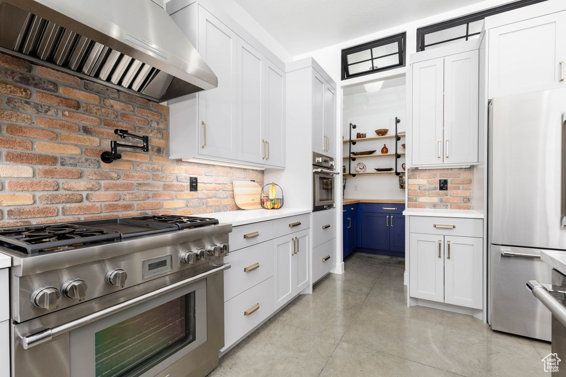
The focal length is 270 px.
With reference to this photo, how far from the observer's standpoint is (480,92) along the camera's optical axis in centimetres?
248

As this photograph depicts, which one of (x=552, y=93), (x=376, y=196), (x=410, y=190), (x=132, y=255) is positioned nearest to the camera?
(x=132, y=255)

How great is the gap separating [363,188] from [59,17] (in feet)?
16.1

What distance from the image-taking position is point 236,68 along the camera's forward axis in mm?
2264

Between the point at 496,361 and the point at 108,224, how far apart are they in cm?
259

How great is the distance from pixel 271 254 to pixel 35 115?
66.6 inches

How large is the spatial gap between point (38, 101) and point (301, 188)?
2186 mm

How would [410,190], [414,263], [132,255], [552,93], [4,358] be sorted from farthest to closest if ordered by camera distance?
[410,190] → [414,263] → [552,93] → [132,255] → [4,358]

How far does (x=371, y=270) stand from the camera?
12.3 ft

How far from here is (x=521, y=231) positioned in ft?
6.73

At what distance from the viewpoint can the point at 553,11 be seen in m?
2.12

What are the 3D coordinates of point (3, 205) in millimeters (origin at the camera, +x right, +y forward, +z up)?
(-1327, 1290, -79)

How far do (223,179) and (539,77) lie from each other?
109 inches

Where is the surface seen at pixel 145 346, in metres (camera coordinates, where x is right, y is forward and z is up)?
(-0.64, 1.27, -0.74)

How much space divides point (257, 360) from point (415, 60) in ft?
10.2

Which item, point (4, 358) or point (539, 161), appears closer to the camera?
point (4, 358)

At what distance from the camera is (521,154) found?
205 centimetres

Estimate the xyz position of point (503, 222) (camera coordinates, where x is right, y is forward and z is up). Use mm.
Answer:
(1711, 2109, -266)

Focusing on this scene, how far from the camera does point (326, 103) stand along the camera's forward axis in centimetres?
335

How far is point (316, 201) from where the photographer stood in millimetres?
3006

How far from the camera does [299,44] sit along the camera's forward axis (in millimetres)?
3635

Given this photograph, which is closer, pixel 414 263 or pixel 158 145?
pixel 158 145

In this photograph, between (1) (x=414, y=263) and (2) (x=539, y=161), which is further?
(1) (x=414, y=263)
